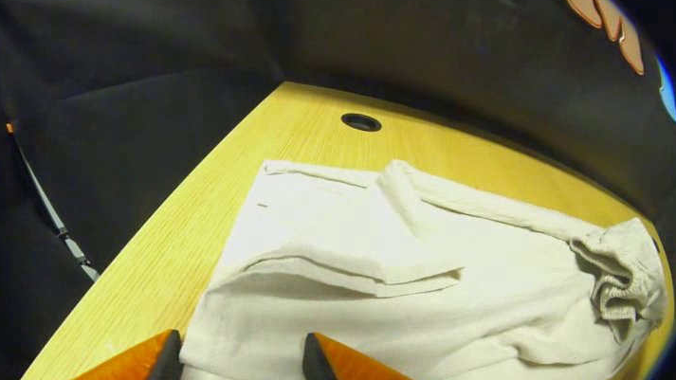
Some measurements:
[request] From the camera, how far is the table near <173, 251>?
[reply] Around 0.155 m
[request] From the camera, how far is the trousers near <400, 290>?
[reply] Around 0.155 m
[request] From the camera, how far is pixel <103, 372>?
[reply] Around 0.062 m
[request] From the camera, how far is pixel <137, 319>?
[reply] Around 0.113 m
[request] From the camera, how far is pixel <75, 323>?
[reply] Around 0.096 m
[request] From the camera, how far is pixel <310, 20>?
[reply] Around 0.347 m
